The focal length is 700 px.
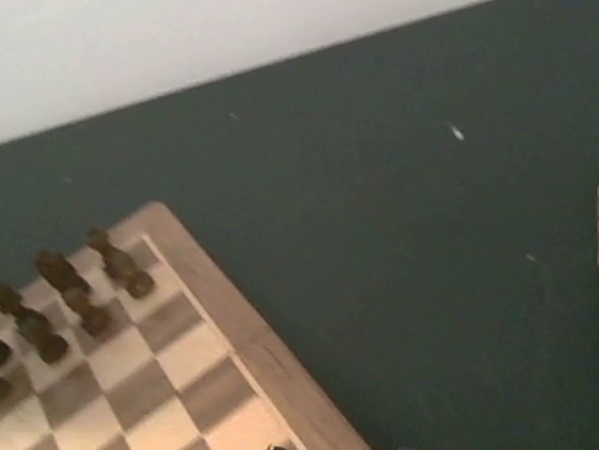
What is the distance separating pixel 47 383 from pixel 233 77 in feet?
0.975

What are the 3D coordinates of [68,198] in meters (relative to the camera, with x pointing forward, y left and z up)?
(0.523, 0.171, 0.019)

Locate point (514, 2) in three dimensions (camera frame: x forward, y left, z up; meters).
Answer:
(0.513, -0.159, 0.163)

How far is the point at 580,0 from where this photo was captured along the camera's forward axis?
0.488 meters

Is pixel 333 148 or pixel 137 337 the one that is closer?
pixel 137 337

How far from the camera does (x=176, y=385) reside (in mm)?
335

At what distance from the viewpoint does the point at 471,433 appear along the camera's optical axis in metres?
0.296

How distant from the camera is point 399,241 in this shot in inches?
15.24

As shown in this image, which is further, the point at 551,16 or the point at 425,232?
the point at 551,16

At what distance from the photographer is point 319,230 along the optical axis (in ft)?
1.355

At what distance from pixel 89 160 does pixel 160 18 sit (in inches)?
5.24

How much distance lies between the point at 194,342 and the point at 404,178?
16.1cm

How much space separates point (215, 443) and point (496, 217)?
0.189 metres

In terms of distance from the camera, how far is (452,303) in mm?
346

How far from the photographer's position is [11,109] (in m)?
0.640

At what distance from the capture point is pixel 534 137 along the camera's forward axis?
40.9 centimetres

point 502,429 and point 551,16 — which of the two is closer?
point 502,429

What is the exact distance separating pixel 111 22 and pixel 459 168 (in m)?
0.330

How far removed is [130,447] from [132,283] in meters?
0.095

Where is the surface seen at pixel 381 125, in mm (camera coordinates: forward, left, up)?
(464, -55, 66)

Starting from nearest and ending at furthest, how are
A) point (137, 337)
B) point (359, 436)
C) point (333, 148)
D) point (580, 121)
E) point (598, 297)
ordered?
point (359, 436) < point (598, 297) < point (137, 337) < point (580, 121) < point (333, 148)

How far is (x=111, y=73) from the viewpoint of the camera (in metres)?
0.616

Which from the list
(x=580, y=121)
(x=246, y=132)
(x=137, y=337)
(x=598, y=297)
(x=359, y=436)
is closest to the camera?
(x=359, y=436)
